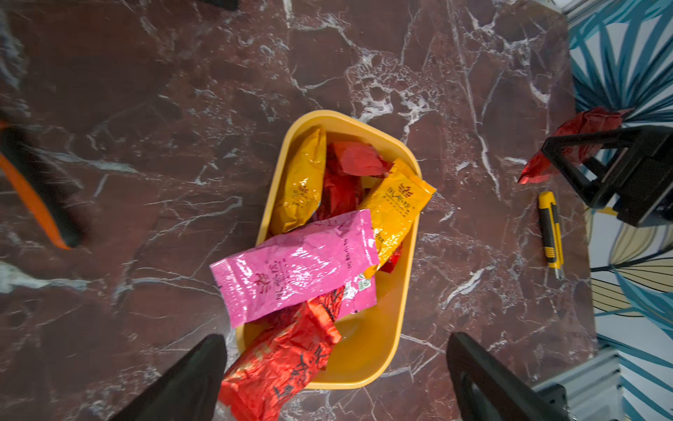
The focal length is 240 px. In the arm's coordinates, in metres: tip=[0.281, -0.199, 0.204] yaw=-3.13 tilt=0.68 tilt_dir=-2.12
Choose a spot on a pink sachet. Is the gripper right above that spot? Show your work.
Pink sachet: at (305, 262)
Spot straight below the gripper: (285, 289)
Gap right in the image ~ 0.014 m
Gap up in the image ~ 0.020 m
Image right, in the arm's axes = (cos(yaw), sin(yaw)) = (cos(-3.13), sin(-3.13)) = (-1.000, -0.012)
Image up, in the arm's axes = (-sin(yaw), cos(yaw)) = (0.012, -1.000)
Move = gap right * image right + gap up * image up = 0.014 * (-1.000, -0.012) + 0.020 * (0.012, -1.000) = (-0.014, -0.020) m
New position = tip + move = (0.281, -0.199) + (-0.014, -0.020) = (0.267, -0.219) m
Length of the move = sqrt((-0.014)**2 + (-0.020)**2) = 0.024 m
Lined up (within 0.02 m)? 0.024 >= 0.02, so no
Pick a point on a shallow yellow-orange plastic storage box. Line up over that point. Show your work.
Shallow yellow-orange plastic storage box: at (363, 354)
Spot straight below the gripper: (285, 289)
Gap right in the image ~ 0.097 m
Gap up in the image ~ -0.083 m
Image right, in the arm's axes = (cos(yaw), sin(yaw)) = (cos(-3.13), sin(-3.13)) = (-1.000, -0.012)
Image up, in the arm's axes = (-sin(yaw), cos(yaw)) = (0.012, -1.000)
Move = gap right * image right + gap up * image up = 0.097 * (-1.000, -0.012) + (-0.083) * (0.012, -1.000) = (-0.098, 0.082) m
New position = tip + move = (0.281, -0.199) + (-0.098, 0.082) = (0.183, -0.117) m
Length of the move = sqrt((-0.098)**2 + 0.082**2) = 0.128 m
Lined up before moving (within 0.02 m)? 0.128 >= 0.02, so no
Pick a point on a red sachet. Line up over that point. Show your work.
Red sachet: at (594, 120)
Spot straight below the gripper: (285, 289)
Gap right in the image ~ 0.291 m
Gap up in the image ~ 0.148 m
Image right, in the arm's axes = (cos(yaw), sin(yaw)) = (cos(-3.13), sin(-3.13)) = (-1.000, -0.012)
Image up, in the arm's axes = (-sin(yaw), cos(yaw)) = (0.012, -1.000)
Move = gap right * image right + gap up * image up = 0.291 * (-1.000, -0.012) + 0.148 * (0.012, -1.000) = (-0.289, -0.151) m
New position = tip + move = (0.281, -0.199) + (-0.289, -0.151) = (-0.008, -0.350) m
Length of the move = sqrt((-0.289)**2 + (-0.151)**2) = 0.326 m
Lined up before moving (within 0.02 m)? 0.326 >= 0.02, so no
